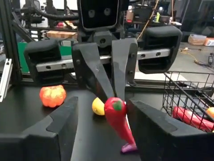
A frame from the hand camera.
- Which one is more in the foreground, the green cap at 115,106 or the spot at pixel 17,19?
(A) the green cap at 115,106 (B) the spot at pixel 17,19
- (A) the green cap at 115,106
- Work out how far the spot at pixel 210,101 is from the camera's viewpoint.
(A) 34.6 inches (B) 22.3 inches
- (B) 22.3 inches
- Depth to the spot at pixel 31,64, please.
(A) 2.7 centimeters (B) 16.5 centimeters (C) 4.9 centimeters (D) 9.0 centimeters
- (B) 16.5 centimeters
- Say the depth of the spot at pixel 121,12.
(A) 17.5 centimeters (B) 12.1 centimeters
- (A) 17.5 centimeters
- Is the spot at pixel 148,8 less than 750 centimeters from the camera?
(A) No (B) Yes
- (B) Yes
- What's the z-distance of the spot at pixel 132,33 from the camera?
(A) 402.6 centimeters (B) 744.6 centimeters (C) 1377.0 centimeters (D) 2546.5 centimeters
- (A) 402.6 centimeters
